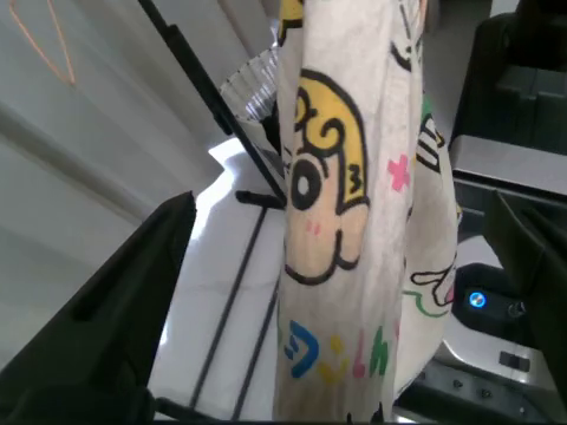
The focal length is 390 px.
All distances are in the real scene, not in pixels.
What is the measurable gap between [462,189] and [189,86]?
105.3cm

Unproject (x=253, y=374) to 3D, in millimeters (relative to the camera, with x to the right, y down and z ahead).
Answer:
(-87, 477, 1128)

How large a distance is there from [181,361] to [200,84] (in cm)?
84.2

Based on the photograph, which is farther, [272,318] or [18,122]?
[272,318]

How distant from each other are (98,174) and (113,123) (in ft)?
0.479

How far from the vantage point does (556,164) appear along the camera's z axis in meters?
0.435

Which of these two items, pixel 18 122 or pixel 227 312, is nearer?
pixel 18 122

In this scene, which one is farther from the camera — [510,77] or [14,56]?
[14,56]

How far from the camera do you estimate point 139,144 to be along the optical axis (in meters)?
1.175

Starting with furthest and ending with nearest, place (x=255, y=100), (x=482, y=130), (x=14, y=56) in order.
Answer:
(x=255, y=100)
(x=14, y=56)
(x=482, y=130)

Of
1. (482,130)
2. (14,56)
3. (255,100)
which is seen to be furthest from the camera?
(255,100)

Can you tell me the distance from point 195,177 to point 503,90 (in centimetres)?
109.3

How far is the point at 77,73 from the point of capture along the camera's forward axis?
3.168ft

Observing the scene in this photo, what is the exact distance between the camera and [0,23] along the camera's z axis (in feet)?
2.677

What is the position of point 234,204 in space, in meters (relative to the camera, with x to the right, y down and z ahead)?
(-0.177, -0.028, 1.423)

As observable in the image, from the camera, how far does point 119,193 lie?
1160 mm

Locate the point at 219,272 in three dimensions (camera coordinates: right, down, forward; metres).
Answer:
(-0.216, 0.202, 1.317)

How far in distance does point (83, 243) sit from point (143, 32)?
2.011 ft

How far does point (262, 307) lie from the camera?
121.7 cm

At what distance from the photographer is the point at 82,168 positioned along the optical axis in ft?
3.426

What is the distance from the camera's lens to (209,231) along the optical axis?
139.5cm

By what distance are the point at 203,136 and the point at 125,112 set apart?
0.332 meters

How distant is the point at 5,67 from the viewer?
0.839 m
